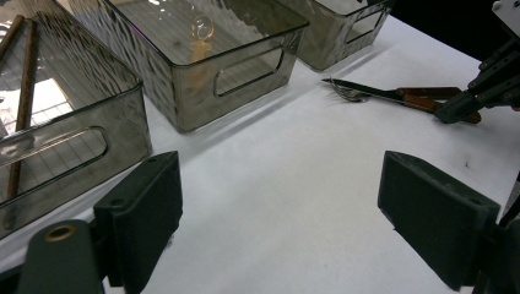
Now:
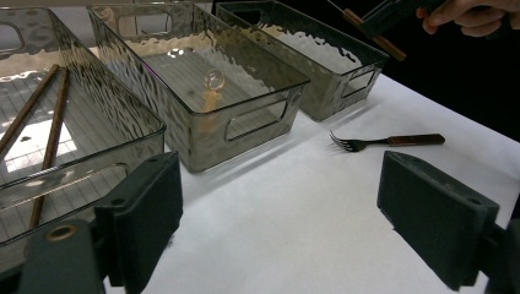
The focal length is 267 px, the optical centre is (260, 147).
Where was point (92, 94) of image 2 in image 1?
[64, 49]
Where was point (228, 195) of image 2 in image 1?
[222, 155]
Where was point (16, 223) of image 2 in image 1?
out of view
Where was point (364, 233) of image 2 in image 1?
[367, 190]
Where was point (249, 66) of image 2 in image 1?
[242, 11]
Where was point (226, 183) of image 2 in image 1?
[219, 142]
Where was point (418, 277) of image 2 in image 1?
hidden
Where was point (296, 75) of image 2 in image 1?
[293, 18]
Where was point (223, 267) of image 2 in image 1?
[218, 231]
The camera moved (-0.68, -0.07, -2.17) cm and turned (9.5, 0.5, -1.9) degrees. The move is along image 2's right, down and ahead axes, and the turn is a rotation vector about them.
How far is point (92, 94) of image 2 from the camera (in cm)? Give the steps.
In image 1: (64, 49)
Lens distortion: small
With the camera's turn undone = (64, 49) rotated by (-9.5, -0.5, 1.9) degrees = (72, 90)
Parallax in x = 72 - 92 = -20 px
Pixels from centre = 72 - 260 = -188 px
Depth = (focal length · move right - pixels from centre · move ahead) / parallax = (267 · (-0.68) - (-188) · (-2.17)) / (-20) = (-181.56 - 407.96) / (-20) = -589.52 / (-20) = 29.5 cm
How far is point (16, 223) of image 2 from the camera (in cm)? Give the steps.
In image 1: out of view, so can't triangulate
Depth by eye ≈ 19.6 cm
